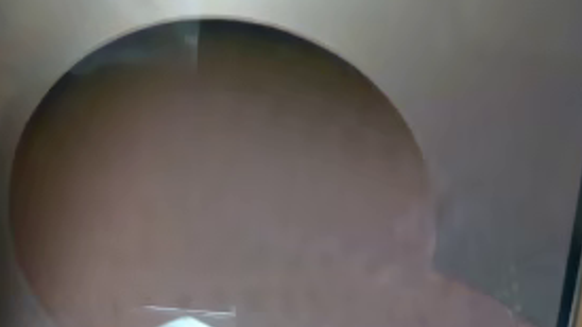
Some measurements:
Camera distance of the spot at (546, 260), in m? Looks like 0.073 meters.
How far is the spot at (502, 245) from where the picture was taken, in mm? Somewhere near 73 millimeters.
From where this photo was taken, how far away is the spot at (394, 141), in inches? It's roughly 2.7 inches from the lens.
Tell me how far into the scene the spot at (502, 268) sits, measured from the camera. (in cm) The depth is 7.3 centimeters.
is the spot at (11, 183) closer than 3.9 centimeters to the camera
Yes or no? No.
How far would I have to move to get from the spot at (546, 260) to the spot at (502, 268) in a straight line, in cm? Just about 0.5 centimeters.
